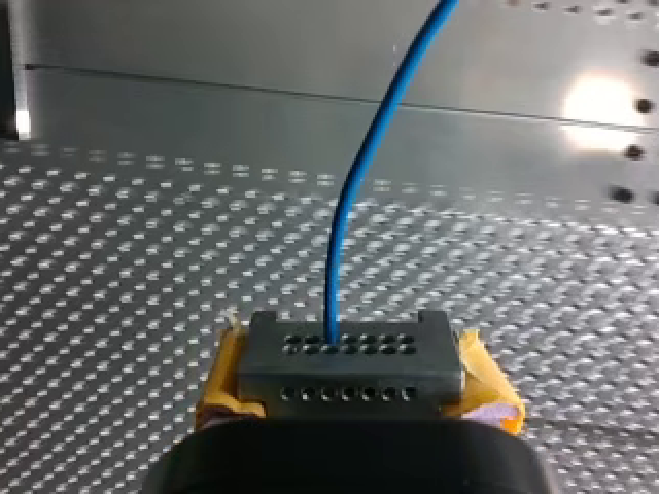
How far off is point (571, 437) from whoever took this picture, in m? It's about 0.487 m away.
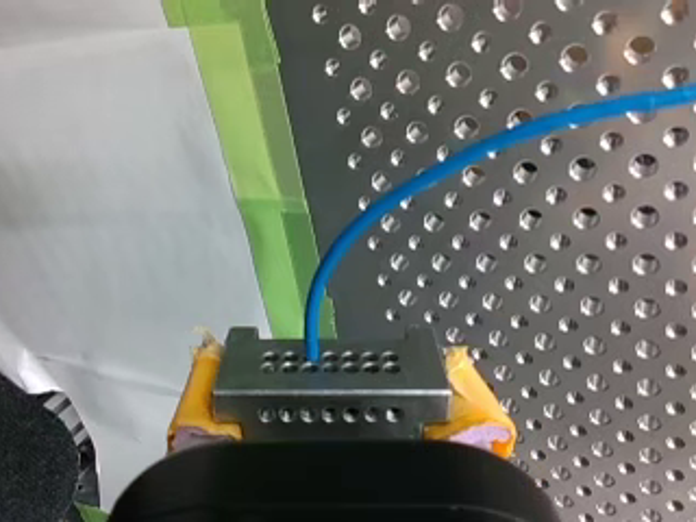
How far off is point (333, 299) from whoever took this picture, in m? It's about 0.328 m away.
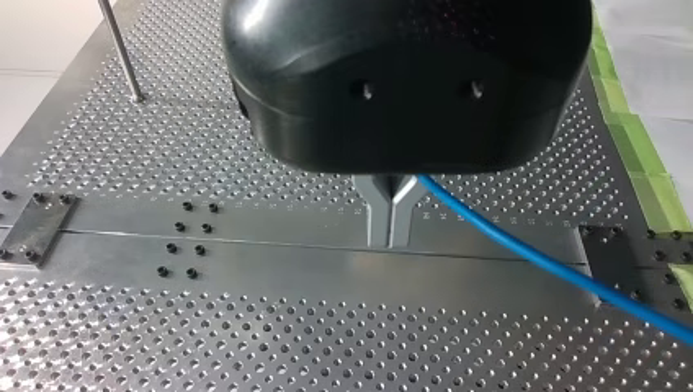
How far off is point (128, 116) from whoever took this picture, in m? It's about 0.678 m away.
